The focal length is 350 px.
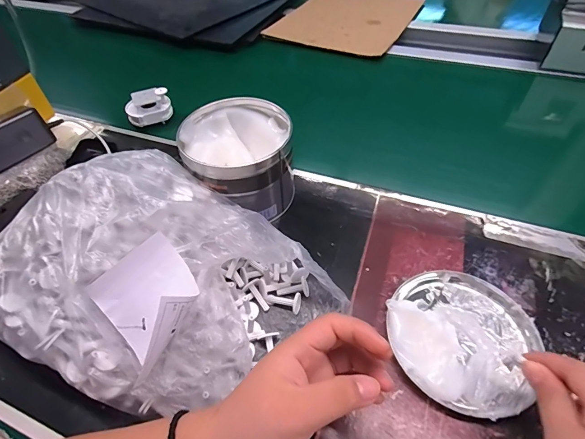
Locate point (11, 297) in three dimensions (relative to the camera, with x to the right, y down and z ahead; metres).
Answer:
(-0.232, 0.064, 0.280)

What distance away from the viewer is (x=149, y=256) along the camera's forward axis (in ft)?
0.949

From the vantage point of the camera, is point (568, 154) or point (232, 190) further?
point (568, 154)

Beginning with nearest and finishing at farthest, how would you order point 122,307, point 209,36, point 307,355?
point 307,355 → point 122,307 → point 209,36

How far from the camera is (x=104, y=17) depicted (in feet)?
2.729

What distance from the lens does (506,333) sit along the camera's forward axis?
13.30 inches

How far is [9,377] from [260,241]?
0.263 metres

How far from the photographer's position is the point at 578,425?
0.728ft

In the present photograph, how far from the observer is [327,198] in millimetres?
451

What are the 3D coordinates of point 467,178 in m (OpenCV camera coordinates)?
(0.428, -0.102, 0.877)

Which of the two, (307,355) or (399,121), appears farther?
(399,121)

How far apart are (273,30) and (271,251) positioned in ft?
2.145

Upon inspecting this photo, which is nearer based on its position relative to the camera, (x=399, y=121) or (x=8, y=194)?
(x=8, y=194)

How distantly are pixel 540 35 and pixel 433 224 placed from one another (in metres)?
0.603

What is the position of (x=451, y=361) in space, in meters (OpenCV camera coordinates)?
(0.134, 0.121, 0.309)

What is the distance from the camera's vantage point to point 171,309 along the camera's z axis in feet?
0.826

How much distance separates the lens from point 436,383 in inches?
11.64

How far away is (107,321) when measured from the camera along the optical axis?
0.284 metres

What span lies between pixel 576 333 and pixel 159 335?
36.8 centimetres

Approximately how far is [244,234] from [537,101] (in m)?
0.683

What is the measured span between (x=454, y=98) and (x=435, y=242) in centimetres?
51.6

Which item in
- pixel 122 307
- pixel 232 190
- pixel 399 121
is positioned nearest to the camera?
pixel 122 307

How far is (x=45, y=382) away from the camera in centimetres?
31.2
